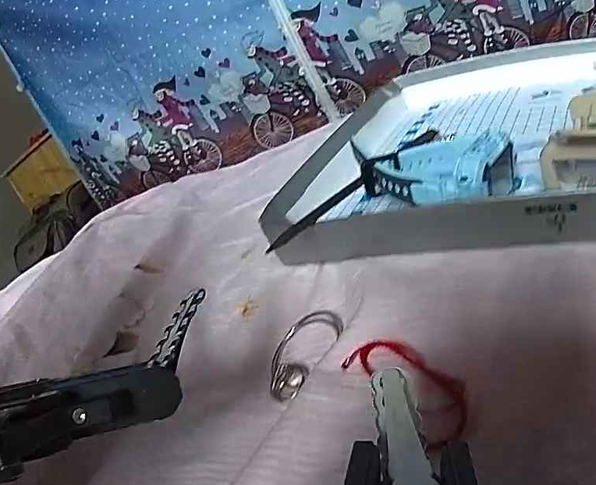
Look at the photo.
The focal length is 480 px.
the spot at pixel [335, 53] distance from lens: 95 centimeters
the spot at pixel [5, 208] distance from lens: 163 centimeters
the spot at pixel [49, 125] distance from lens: 126 centimeters
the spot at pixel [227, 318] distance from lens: 30 centimeters
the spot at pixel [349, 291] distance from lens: 26 centimeters
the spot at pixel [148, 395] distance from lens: 16 centimeters
